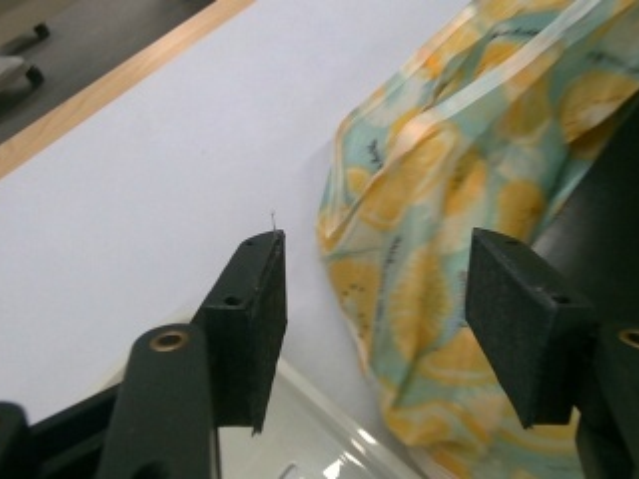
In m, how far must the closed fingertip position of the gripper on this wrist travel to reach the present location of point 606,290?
0.085

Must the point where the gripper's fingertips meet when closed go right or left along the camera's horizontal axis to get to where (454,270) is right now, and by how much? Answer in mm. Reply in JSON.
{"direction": "right", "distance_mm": 35}

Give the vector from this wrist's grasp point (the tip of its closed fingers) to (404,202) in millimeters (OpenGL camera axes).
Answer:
(17, 21, -40)

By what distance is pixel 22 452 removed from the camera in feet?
0.182

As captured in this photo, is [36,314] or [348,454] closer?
[348,454]

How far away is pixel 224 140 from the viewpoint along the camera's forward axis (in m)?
0.295

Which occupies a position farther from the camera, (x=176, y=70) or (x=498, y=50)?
(x=176, y=70)

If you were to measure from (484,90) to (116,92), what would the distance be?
0.329 m

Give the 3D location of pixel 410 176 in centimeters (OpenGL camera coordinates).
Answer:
(3.3, 2.2, -15.4)

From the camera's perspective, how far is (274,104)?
306 mm

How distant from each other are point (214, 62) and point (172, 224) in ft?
0.526

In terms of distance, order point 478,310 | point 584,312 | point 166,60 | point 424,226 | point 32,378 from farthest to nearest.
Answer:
point 166,60, point 32,378, point 424,226, point 478,310, point 584,312

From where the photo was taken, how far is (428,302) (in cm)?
14.5

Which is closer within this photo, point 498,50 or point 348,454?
point 348,454

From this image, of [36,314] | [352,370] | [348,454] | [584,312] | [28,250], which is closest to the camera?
[584,312]

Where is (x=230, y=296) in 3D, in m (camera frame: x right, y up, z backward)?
(-0.016, -0.010, -0.078)

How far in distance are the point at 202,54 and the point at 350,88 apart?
14.2 cm

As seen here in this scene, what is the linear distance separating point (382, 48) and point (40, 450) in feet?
1.048

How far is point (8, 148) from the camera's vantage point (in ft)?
1.221

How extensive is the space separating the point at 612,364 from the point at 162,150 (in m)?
0.294

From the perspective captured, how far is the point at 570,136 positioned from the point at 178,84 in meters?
0.281

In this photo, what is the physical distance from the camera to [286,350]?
0.669 ft

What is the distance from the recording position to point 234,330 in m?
0.074

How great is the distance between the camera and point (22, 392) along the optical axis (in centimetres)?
21.9

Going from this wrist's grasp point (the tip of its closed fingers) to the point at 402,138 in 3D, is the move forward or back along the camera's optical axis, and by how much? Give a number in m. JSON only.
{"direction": "forward", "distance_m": 0.047}

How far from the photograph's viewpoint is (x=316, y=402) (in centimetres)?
18.3

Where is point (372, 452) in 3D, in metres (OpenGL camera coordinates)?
(0.020, -0.081, -0.164)
